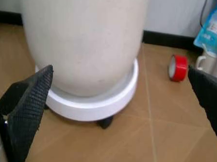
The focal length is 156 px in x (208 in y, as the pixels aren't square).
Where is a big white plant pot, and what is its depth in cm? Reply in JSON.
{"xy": [83, 23], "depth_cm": 34.9}
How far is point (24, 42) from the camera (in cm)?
87.5
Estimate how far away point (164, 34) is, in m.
0.894
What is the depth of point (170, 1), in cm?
81.5
